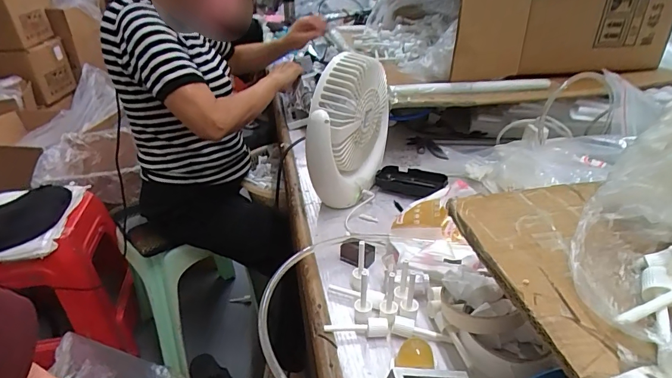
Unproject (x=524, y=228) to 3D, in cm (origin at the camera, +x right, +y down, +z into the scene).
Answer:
(16.4, 3.4, 35.8)

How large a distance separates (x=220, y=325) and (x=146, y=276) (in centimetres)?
40.1

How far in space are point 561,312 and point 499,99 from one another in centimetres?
55.4

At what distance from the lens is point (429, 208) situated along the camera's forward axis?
1.735 feet

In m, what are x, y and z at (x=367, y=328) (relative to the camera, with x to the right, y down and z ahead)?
(0.032, 0.142, 0.422)

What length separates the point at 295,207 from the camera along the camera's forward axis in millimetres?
624

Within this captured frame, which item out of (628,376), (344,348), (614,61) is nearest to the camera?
(628,376)

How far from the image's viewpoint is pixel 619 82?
2.243ft

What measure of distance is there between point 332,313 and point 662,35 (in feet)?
2.784

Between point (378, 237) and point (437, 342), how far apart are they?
0.161 meters

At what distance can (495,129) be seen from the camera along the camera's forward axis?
2.943 feet

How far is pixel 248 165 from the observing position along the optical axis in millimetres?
1046

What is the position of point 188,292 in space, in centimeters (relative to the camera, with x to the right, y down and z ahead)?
(-51.4, 36.1, 143.8)

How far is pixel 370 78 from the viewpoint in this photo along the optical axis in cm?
57.4

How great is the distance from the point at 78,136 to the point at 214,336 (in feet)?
2.936

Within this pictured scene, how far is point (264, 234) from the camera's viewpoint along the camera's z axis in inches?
38.77

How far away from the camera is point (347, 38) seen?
1133 mm

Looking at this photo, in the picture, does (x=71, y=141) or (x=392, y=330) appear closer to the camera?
(x=392, y=330)

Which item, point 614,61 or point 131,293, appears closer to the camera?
point 614,61

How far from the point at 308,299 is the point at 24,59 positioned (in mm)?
2656

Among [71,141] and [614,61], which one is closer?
[614,61]

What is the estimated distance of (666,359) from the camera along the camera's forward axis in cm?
22.0

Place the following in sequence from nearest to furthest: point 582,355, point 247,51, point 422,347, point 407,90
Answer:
point 582,355 < point 422,347 < point 407,90 < point 247,51
